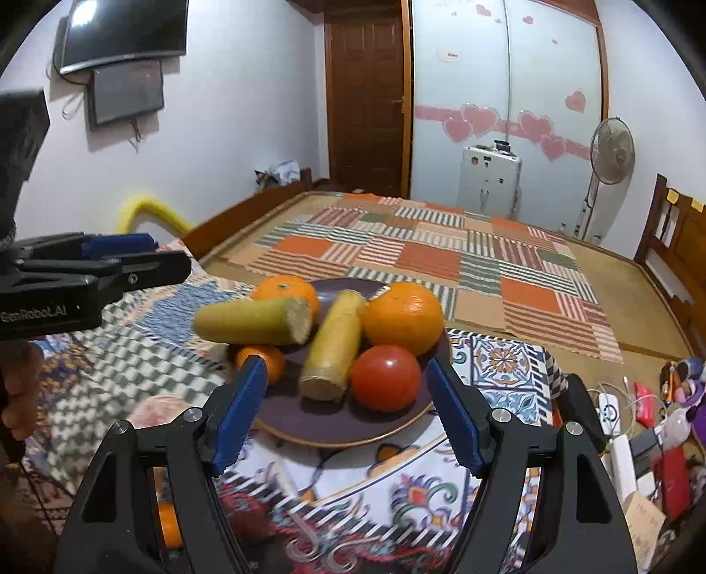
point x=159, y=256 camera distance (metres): 0.12
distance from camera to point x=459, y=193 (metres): 1.53
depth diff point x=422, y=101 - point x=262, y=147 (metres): -0.25
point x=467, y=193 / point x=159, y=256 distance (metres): 1.72
